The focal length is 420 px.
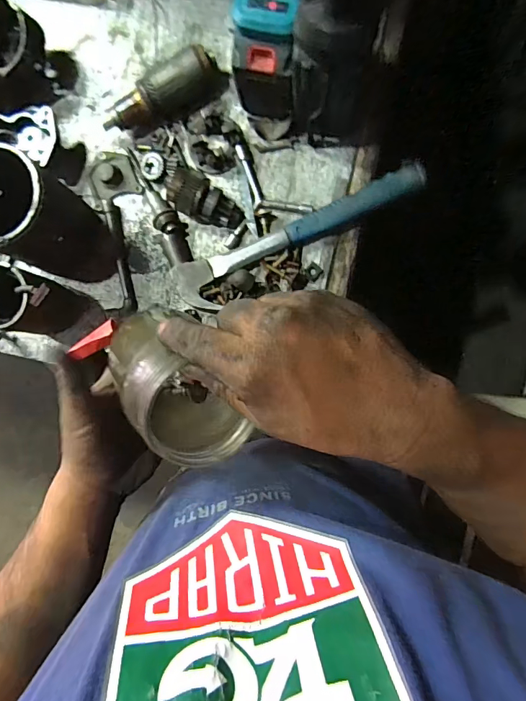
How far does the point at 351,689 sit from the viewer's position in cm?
18.9

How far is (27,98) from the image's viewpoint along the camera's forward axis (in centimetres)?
57.7

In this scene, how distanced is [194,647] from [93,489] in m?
0.177

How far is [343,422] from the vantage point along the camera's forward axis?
0.223m

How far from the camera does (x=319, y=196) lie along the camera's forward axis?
1.850ft

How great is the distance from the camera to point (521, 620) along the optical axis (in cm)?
22.7

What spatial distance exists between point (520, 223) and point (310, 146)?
112.5 cm

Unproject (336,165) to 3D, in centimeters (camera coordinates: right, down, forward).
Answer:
(9.4, -23.6, 56.5)

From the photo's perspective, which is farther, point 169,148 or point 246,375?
point 169,148

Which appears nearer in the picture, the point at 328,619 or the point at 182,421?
the point at 328,619

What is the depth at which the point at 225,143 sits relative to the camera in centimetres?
57.0

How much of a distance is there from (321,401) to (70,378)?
20.6cm

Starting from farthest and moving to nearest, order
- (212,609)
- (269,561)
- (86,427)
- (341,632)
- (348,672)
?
(86,427) > (269,561) > (212,609) > (341,632) > (348,672)

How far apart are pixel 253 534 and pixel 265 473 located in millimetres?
74

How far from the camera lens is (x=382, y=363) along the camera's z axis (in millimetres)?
230

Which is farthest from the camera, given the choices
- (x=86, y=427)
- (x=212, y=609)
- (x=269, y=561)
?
(x=86, y=427)

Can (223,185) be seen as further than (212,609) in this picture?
Yes

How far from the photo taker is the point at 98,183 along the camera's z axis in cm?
58.2

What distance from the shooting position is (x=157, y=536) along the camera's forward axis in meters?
0.308

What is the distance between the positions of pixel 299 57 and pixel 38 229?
15.53 inches

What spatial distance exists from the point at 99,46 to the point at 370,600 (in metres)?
0.726

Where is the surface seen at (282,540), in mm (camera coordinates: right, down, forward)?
(13, 133, 286)

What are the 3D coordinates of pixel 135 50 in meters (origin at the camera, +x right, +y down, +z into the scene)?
(-0.174, -0.405, 0.597)
